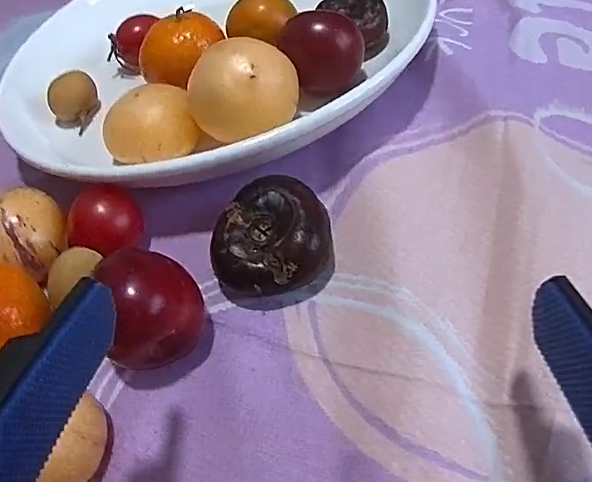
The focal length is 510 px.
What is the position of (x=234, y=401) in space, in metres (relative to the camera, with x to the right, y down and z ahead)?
(-0.020, 0.053, 0.162)

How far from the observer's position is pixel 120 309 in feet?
0.488

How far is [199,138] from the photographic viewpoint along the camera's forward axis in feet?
0.714

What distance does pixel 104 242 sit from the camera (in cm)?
19.1

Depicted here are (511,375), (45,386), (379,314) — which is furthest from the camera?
(379,314)

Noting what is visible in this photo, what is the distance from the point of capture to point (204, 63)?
0.644 ft

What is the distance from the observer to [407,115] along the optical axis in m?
0.229

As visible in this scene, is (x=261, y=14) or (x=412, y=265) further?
(x=261, y=14)

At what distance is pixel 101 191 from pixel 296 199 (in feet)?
0.260

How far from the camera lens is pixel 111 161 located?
0.232 meters

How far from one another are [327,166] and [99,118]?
13.3 cm

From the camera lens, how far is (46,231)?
0.196 m

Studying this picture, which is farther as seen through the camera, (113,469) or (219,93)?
(219,93)

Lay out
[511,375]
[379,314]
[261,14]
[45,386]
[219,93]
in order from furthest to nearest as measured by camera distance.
1. [261,14]
2. [219,93]
3. [379,314]
4. [511,375]
5. [45,386]

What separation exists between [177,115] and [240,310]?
0.086m

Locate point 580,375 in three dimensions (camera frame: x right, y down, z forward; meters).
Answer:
(0.054, 0.029, 0.087)

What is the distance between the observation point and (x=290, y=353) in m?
0.169

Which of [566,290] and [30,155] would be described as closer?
[566,290]

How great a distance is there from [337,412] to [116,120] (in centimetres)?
14.9

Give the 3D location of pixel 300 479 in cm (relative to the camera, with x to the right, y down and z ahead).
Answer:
(0.1, 7.2, 14.2)

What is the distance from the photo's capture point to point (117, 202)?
0.633 ft

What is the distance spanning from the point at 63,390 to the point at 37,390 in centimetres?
1.0

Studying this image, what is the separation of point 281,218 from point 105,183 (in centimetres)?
7.8
